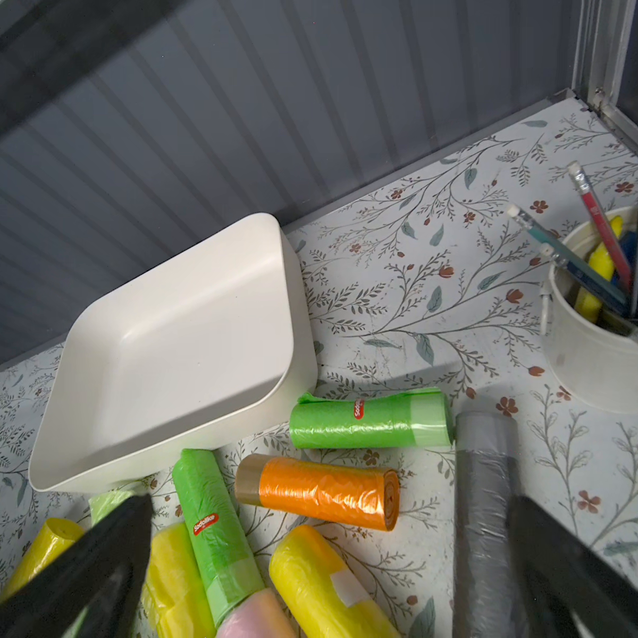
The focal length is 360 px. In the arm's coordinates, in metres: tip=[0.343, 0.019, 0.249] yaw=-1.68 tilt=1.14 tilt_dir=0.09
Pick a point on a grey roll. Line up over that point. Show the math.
Grey roll: pixel (484, 496)
Where the gripper would land: (453, 565)
Gap right in the image ≈ 0.030 m
Gap up in the image ≈ 0.037 m
Image right, in the arm's axes = (cos(yaw), sin(yaw)) = (cos(-1.68), sin(-1.68)) = (-0.109, -0.994)
Image up, in the arm's axes = (-sin(yaw), cos(yaw)) = (0.994, -0.109)
Move = gap right × image right + gap up × image up = 0.030 × (-0.109, -0.994) + 0.037 × (0.994, -0.109) = (0.034, -0.034) m
Goal = tip + move = (0.343, 0.019) + (0.034, -0.034) = (0.377, -0.015) m
Distance to move = √(0.034² + (-0.034)²) = 0.048 m
Already lined up (within 0.02 m)? 0.048 ≥ 0.02, so no
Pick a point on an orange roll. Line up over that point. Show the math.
Orange roll: pixel (324, 491)
Where the gripper would land: (453, 565)
Gap right in the image ≈ -0.093 m
Gap up in the image ≈ 0.048 m
Image right, in the arm's axes = (cos(yaw), sin(yaw)) = (cos(-1.68), sin(-1.68)) = (-0.109, -0.994)
Image up, in the arm's axes = (-sin(yaw), cos(yaw)) = (0.994, -0.109)
Move = gap right × image right + gap up × image up = -0.093 × (-0.109, -0.994) + 0.048 × (0.994, -0.109) = (0.058, 0.087) m
Goal = tip + move = (0.343, 0.019) + (0.058, 0.087) = (0.401, 0.106) m
Distance to move = √(0.058² + 0.087²) = 0.105 m
Already lined up (within 0.02 m)? 0.105 ≥ 0.02, so no
